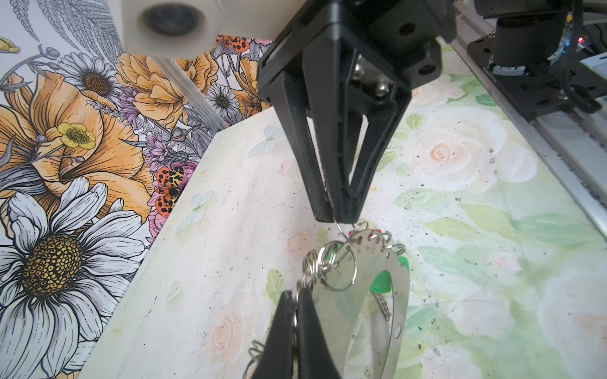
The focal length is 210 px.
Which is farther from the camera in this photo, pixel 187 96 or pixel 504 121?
pixel 187 96

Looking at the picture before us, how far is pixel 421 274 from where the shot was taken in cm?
21.4

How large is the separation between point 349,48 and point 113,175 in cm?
64.0

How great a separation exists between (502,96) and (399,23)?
11.79 inches

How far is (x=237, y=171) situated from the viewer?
0.537 metres

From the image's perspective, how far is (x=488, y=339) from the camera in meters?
0.167

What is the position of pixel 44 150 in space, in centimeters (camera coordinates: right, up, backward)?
(-50.9, 6.0, -42.9)

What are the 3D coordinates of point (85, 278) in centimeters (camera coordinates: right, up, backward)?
(-43.9, -18.9, -44.4)

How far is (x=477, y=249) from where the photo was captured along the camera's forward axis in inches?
8.02

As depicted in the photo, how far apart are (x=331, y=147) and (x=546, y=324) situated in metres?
0.213

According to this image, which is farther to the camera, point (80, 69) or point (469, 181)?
point (80, 69)

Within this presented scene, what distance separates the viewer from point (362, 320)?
216mm

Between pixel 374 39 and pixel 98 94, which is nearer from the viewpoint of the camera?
pixel 374 39

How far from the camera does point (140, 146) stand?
1.942ft

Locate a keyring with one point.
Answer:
[401, 285]

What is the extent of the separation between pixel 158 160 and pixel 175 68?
0.305 meters

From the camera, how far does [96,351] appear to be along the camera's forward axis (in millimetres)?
393

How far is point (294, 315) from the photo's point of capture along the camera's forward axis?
0.079 m
